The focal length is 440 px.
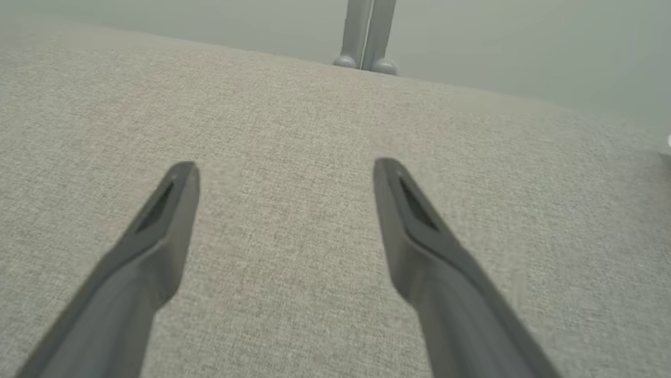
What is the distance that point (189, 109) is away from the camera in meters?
0.305

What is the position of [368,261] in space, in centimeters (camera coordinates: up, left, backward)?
(-3.6, -1.6, -22.9)

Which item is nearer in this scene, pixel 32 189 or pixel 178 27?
pixel 32 189

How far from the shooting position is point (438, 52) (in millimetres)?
705

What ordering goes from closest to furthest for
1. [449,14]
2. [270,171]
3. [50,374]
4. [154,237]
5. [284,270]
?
[50,374] → [154,237] → [284,270] → [270,171] → [449,14]

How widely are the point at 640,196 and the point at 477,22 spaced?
1.431 ft

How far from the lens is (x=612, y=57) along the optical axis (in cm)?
67.5

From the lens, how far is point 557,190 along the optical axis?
0.981 ft

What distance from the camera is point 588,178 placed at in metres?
0.317

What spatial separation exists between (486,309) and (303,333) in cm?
13.3

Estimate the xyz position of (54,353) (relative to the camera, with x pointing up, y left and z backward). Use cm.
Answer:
(-2.3, 3.9, -5.9)

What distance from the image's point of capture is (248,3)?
0.683 meters

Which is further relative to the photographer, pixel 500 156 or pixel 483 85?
pixel 483 85

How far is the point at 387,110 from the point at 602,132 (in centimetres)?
17.2

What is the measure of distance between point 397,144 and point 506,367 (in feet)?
0.813

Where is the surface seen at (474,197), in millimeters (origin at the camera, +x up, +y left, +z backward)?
(-4, -82, -279)

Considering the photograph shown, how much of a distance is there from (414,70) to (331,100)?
1.380 ft

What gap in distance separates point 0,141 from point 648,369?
0.363 meters

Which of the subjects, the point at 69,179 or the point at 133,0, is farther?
the point at 133,0

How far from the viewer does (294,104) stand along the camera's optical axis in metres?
0.334

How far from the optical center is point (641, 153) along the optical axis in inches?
13.98

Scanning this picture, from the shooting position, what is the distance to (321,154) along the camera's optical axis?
0.287 meters

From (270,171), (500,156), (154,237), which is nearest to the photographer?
(154,237)
